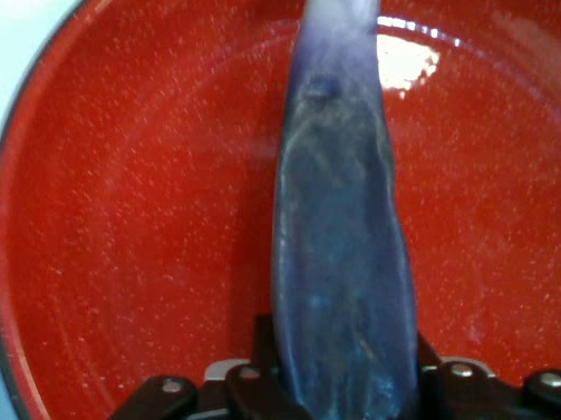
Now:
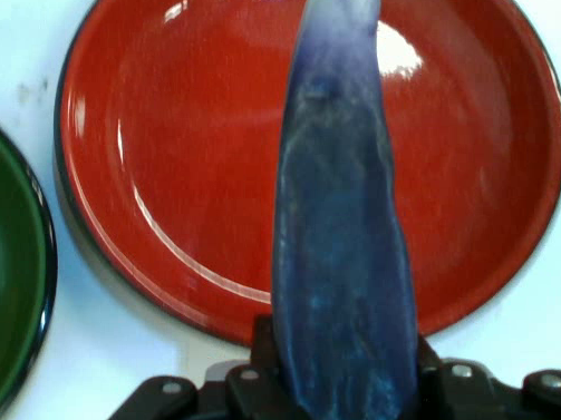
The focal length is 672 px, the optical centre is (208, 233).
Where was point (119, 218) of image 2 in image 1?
[97, 401]
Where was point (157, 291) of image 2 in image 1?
out of view
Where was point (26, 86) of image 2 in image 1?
out of view
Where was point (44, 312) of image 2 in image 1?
out of view
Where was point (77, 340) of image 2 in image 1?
out of view
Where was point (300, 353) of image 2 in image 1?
moved
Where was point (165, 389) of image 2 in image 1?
on the gripper
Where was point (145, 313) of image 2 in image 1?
out of view
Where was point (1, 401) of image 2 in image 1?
out of view
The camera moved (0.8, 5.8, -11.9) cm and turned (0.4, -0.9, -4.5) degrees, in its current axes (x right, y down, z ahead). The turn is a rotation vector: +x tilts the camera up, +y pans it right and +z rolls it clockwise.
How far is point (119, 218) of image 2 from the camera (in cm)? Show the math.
Match in image 1: (97, 401)
Lens distortion: small
Corrected for the turn = (97, 401) rotated by (-0.4, 0.9, 4.5) degrees = (95, 397)
Shift in y = 397 - 218 = 179 px
Pixels from centre = 397 - 233 = 164 px
Depth = (focal length × move down - pixels from centre × move ahead) / shift = (672 × 5.8 - 164 × (-11.9)) / 179 = (3897.6 - (-1951.6)) / 179 = 5849.2 / 179 = 32.7 cm
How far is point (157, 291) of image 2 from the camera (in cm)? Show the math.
Match in image 1: out of view, so can't triangulate
Depth ≈ 30.9 cm
